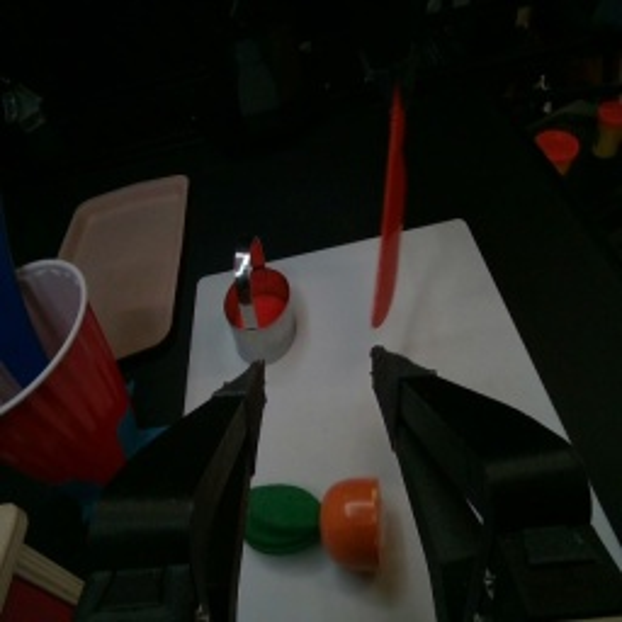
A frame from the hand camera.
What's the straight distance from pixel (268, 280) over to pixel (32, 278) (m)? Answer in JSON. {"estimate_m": 0.191}
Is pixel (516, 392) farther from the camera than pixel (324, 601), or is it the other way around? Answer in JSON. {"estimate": "pixel (516, 392)"}
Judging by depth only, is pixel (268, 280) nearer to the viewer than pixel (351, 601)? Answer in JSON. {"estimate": false}
